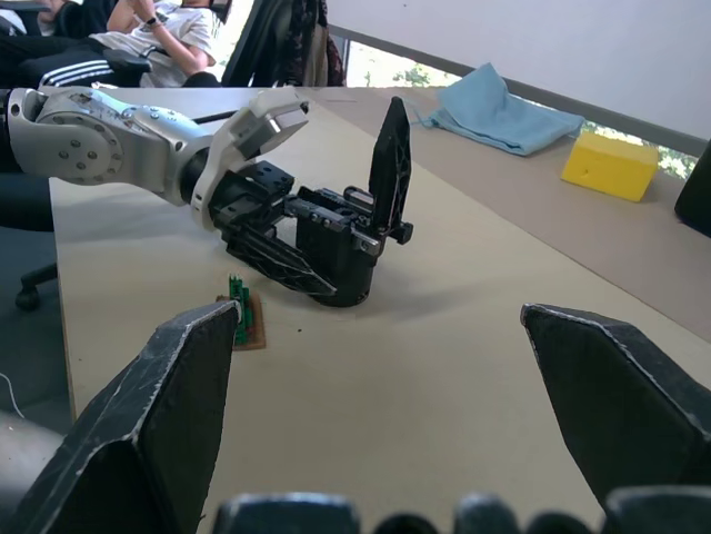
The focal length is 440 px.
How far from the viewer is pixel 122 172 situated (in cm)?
30.3

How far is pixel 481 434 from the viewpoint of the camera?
0.725ft

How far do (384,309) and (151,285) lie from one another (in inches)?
6.22

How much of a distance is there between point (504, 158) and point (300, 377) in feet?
1.53

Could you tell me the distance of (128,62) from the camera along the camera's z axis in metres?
1.36

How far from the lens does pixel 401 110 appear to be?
0.24 meters

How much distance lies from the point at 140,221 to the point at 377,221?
20.9 centimetres

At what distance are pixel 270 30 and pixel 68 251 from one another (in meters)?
0.96

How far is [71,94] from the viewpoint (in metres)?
0.29

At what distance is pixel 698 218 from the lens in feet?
1.44

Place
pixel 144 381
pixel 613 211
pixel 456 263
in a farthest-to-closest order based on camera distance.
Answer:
pixel 613 211, pixel 456 263, pixel 144 381

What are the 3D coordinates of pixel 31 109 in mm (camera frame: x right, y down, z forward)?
(-211, -103, 281)

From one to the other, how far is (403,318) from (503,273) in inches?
4.31

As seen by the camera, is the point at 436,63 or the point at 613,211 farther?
the point at 436,63

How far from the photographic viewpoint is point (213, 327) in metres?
0.09

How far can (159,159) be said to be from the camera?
300mm

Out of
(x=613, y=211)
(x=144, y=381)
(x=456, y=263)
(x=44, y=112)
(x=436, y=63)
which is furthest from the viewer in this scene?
(x=436, y=63)

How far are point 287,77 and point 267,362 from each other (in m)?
1.05

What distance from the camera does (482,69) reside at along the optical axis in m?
0.73

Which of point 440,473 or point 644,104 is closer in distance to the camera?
point 440,473

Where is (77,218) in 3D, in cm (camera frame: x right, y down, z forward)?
(-22.2, -3.9, 34.6)

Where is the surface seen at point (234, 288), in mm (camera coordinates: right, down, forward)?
(-74, 14, 272)

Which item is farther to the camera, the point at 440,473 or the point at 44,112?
the point at 44,112
